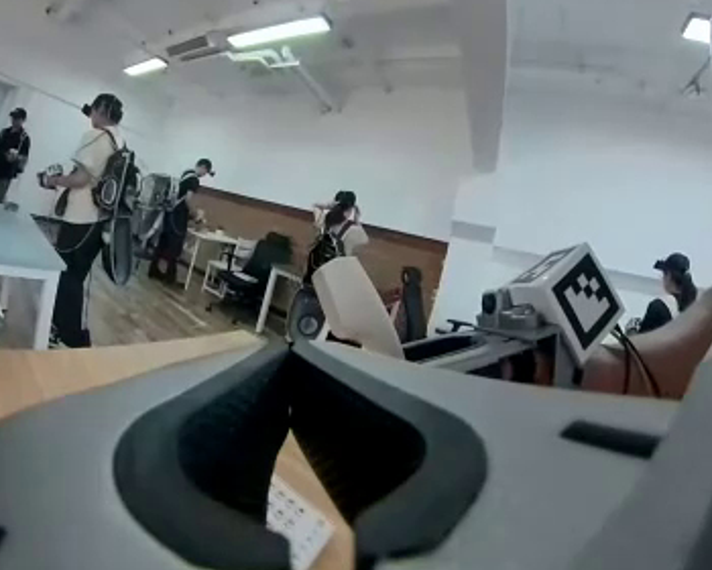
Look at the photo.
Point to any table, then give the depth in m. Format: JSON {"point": [17, 239], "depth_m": 0.9}
